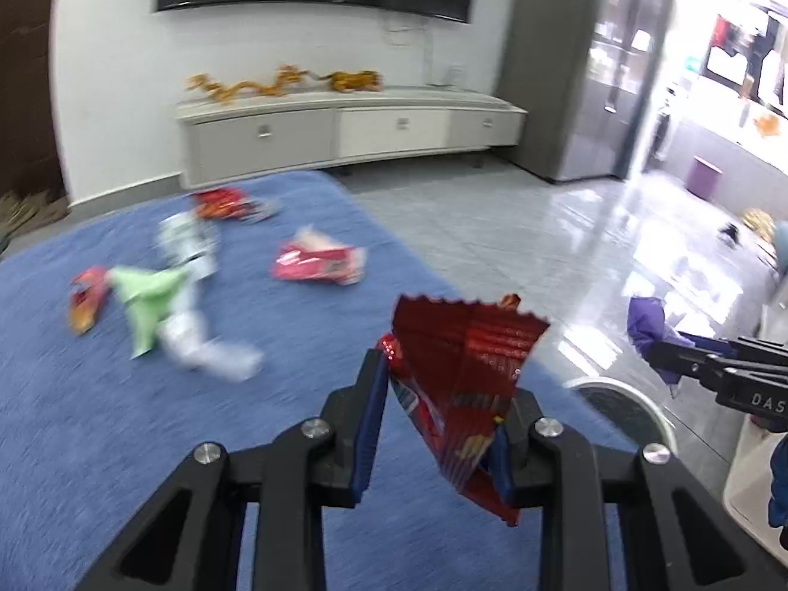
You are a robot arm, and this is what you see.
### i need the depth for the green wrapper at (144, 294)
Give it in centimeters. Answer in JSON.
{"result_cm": 22.1}

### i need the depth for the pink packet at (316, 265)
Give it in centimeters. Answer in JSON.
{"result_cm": 31.9}

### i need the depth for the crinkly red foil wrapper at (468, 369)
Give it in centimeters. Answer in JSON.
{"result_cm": 8.9}

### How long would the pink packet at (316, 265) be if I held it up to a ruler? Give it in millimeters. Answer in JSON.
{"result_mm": 82}

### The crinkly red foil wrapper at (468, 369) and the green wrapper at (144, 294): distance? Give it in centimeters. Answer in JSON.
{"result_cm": 27.0}

